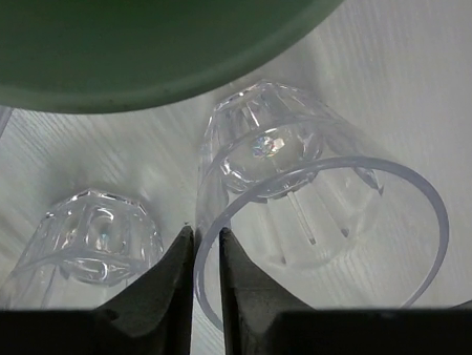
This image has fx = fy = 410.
Right now, the light green cup is 9.8 cm from the gripper tips.
